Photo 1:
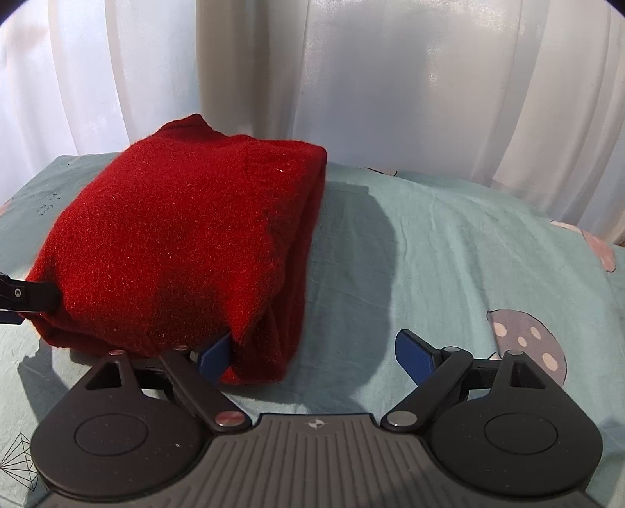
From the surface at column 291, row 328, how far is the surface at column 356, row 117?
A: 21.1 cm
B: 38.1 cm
B: 38.1 cm

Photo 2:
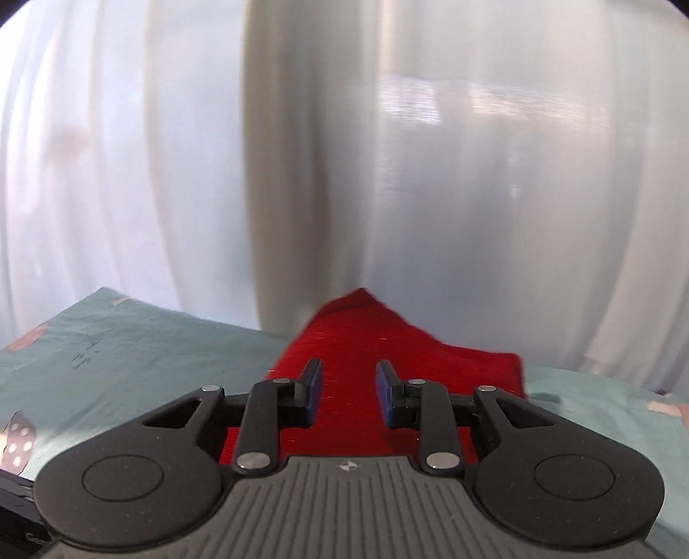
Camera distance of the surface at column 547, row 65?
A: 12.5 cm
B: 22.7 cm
B: 22.7 cm

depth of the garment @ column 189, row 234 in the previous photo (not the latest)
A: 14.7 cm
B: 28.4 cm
A: 14.7 cm

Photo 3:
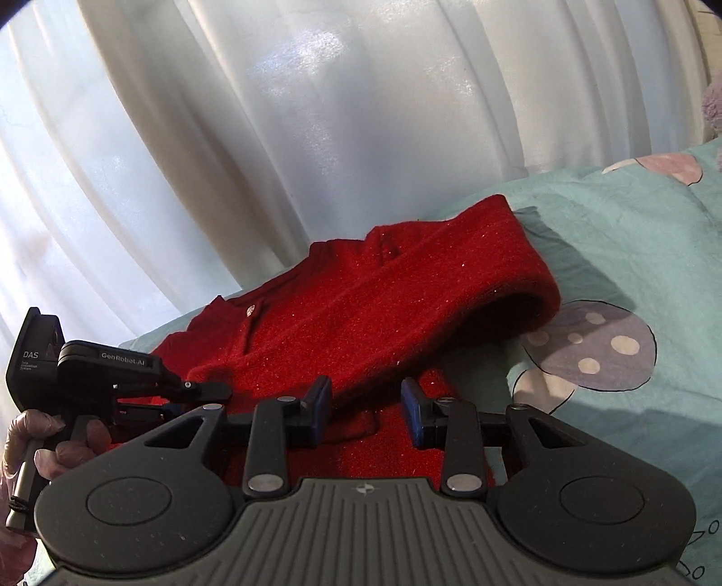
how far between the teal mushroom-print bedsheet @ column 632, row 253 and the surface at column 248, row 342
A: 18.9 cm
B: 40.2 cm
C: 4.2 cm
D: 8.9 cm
B: 40.2 cm

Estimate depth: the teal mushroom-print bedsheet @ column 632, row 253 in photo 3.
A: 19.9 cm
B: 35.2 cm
A: 19.9 cm

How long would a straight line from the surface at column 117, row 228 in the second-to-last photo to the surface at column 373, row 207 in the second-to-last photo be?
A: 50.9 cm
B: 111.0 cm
A: 50.9 cm

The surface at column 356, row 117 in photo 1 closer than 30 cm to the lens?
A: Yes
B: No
B: No

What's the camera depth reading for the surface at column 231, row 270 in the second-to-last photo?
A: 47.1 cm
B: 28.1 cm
A: 47.1 cm

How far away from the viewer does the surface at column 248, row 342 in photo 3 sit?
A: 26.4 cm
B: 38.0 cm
B: 38.0 cm

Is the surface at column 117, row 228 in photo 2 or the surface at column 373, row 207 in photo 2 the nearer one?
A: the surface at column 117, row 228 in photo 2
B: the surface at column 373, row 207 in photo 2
B: the surface at column 373, row 207 in photo 2

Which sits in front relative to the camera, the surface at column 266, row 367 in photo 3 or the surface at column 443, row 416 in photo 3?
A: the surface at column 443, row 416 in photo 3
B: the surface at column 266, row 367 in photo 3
A: the surface at column 443, row 416 in photo 3

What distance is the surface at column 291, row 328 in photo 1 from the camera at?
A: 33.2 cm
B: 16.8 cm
B: 16.8 cm

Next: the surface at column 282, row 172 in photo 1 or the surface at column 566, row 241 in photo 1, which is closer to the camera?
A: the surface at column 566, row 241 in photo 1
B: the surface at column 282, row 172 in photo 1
B: the surface at column 282, row 172 in photo 1

